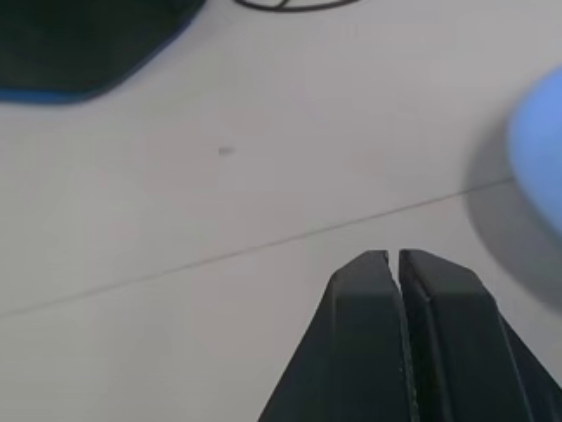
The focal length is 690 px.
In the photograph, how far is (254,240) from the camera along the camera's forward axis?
29.2 centimetres

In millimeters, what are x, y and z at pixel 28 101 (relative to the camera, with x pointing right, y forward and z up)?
(-153, 432, 67)

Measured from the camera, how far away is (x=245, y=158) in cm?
34.5

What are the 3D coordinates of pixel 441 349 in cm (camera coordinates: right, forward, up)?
(1.6, 6.9, -1.4)

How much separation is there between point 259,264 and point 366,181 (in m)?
0.067

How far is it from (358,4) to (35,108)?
0.224 m

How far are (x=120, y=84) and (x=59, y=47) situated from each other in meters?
0.044

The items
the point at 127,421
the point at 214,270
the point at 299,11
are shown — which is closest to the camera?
the point at 127,421

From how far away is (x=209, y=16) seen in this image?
500 millimetres

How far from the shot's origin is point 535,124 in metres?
0.296

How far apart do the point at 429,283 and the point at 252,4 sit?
17.79 inches

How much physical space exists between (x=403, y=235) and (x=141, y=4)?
0.253 m

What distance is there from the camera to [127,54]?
1.427 ft

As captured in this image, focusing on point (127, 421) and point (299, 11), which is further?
point (299, 11)

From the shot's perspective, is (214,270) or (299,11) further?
(299,11)

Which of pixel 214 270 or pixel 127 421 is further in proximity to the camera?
pixel 214 270

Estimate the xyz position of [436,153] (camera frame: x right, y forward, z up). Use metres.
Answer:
(0.073, 0.320, 0.027)

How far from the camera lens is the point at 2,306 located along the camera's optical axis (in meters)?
0.283

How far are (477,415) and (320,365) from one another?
0.056 feet

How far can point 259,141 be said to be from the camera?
35.7 centimetres

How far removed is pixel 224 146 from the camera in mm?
358

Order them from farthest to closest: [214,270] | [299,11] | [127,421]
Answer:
[299,11] → [214,270] → [127,421]

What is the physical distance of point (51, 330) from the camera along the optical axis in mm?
268
